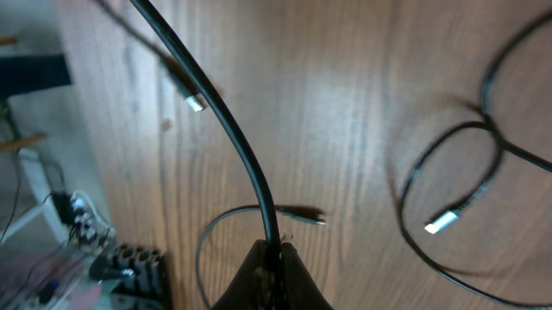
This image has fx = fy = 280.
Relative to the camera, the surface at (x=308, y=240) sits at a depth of 0.288 m.
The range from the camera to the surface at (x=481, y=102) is 0.201 m.
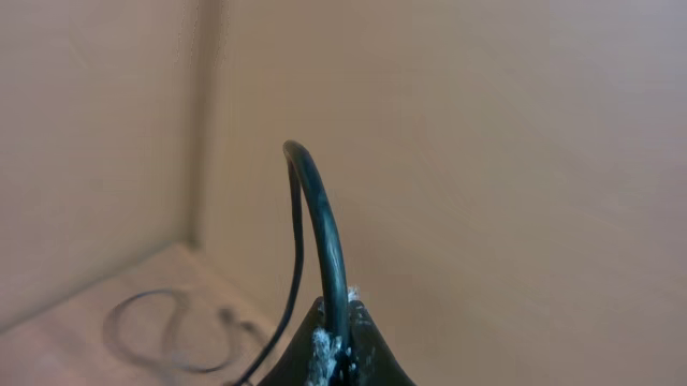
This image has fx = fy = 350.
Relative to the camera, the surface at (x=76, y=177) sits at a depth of 0.526 m.
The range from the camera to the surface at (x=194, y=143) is 0.667 m.
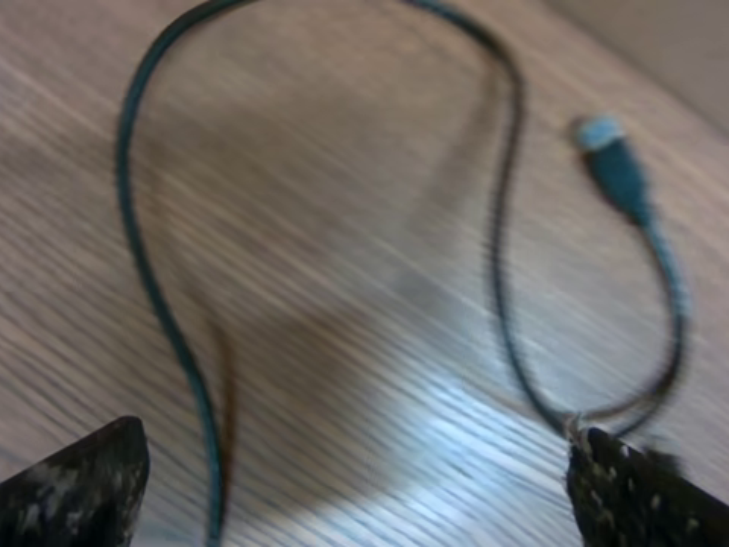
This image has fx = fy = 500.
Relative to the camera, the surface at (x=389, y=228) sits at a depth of 0.198 m.
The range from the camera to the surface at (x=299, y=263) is 0.193 m.
